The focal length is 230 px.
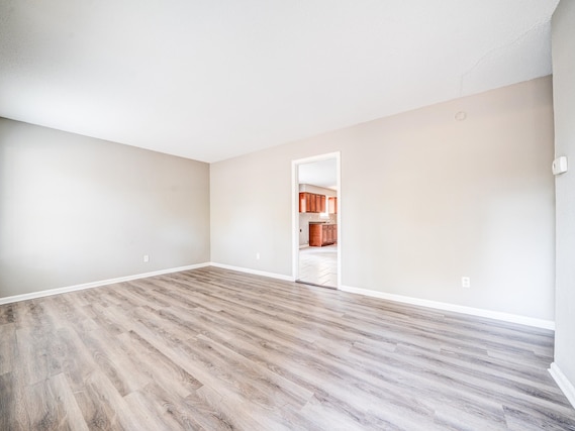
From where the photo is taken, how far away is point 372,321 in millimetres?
2449

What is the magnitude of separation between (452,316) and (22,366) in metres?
3.88

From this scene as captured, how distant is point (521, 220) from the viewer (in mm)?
2347

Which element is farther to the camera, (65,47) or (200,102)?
(200,102)

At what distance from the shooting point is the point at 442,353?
73.0 inches

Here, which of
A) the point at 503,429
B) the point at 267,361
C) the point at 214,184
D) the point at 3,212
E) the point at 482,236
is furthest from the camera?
the point at 214,184

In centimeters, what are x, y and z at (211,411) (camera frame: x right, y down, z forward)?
(-43, 112, 131)

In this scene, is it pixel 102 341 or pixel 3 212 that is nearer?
pixel 102 341

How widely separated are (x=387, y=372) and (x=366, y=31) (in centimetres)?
248

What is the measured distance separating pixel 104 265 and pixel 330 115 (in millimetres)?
4386

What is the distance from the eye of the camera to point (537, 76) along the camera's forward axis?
7.44 feet

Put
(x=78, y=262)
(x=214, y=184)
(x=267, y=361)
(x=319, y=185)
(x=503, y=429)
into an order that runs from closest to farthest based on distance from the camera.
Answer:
1. (x=503, y=429)
2. (x=267, y=361)
3. (x=78, y=262)
4. (x=214, y=184)
5. (x=319, y=185)

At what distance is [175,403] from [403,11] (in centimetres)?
289

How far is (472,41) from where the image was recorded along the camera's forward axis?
6.03 ft

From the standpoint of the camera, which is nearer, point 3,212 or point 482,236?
point 482,236

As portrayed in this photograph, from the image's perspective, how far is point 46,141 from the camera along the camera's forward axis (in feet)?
11.1

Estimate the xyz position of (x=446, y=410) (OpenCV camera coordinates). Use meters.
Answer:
(0.90, 1.10, 1.31)

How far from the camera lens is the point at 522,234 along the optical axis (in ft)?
7.68

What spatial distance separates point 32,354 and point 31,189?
8.46 feet

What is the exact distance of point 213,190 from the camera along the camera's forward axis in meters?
5.49

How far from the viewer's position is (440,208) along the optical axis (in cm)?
277

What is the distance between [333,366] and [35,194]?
4498 millimetres

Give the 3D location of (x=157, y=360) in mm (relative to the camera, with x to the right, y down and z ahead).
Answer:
(-1015, 1131, 1779)
